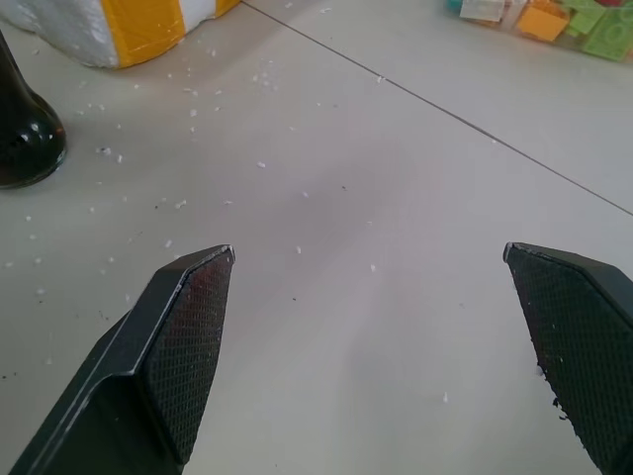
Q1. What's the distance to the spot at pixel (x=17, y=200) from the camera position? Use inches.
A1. 8.3

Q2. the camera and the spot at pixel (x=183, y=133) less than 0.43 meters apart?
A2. Yes.

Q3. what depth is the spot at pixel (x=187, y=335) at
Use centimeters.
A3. 7.1

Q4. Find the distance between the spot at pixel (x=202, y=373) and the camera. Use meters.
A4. 0.077

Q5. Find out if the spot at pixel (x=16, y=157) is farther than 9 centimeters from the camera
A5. Yes.

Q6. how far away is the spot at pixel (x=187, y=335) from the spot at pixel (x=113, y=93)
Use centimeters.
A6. 24.7

